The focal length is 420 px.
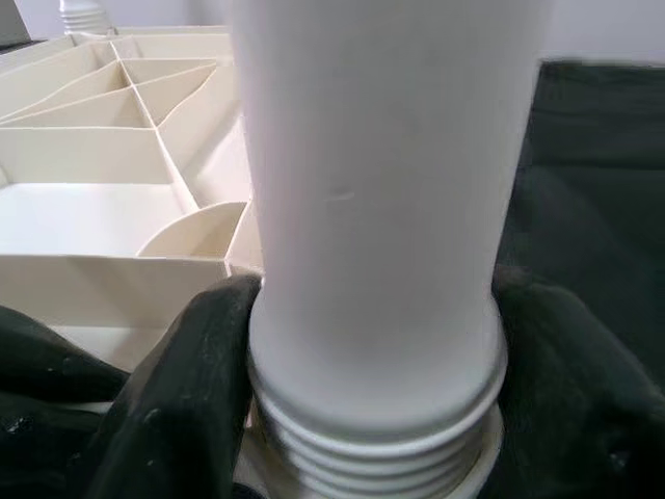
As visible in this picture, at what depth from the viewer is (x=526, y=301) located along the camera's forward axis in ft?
0.228

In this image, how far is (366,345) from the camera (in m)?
0.060

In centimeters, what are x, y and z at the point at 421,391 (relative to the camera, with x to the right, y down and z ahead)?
(1.3, 2.1, 6.1)

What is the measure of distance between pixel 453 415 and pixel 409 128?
0.042 meters

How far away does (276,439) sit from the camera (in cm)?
6.9

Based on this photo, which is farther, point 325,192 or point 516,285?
point 516,285

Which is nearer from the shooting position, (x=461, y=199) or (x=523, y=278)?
(x=461, y=199)

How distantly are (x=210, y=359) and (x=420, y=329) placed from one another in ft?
0.102

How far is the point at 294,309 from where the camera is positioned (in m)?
0.062

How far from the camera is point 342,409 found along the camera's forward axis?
61mm

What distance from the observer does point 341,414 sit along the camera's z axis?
61 mm

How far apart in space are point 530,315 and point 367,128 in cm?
4.1

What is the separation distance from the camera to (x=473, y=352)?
6.5cm

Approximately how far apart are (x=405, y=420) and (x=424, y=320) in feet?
0.048

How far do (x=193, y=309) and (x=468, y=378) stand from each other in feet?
0.151

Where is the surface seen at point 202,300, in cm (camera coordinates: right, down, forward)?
(-2.3, 1.0, 7.4)

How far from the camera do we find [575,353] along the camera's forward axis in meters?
0.060

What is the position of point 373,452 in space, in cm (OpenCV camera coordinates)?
(0.6, 3.0, 6.0)

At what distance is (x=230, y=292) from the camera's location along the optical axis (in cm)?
7.5
